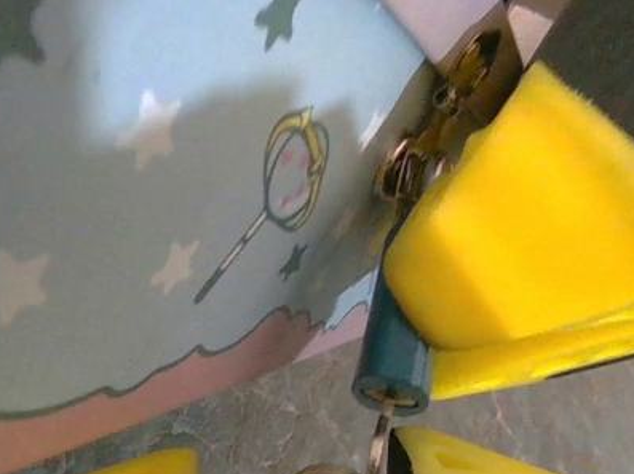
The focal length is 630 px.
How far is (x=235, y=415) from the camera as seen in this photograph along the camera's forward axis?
7.72 inches

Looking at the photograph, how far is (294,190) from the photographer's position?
77mm

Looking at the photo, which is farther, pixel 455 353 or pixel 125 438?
pixel 125 438

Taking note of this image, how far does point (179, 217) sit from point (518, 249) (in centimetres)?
4.3

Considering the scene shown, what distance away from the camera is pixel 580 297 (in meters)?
0.079

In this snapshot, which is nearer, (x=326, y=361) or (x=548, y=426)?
(x=326, y=361)

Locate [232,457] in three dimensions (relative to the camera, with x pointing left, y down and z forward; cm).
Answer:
(2.5, 6.6, 18.6)

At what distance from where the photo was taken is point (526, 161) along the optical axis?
0.267ft

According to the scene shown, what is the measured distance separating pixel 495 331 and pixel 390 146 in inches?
1.18

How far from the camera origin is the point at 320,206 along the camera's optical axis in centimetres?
8.4

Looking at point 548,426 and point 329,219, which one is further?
point 548,426

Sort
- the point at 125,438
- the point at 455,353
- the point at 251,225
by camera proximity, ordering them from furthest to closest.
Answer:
the point at 125,438 > the point at 455,353 > the point at 251,225

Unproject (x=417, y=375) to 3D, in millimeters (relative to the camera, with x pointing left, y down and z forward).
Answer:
(-13, 19, 85)

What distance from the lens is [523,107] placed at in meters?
0.083

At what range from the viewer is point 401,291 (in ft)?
0.274

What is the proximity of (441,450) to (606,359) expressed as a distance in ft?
0.181

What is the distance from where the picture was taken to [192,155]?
59 millimetres

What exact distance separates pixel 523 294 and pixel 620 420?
1.368ft

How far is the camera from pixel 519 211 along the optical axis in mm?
81

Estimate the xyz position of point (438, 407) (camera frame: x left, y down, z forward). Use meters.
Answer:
(-0.054, 0.076, 0.282)

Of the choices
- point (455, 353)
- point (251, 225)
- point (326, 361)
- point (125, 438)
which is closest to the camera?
point (251, 225)

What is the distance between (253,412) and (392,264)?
133mm
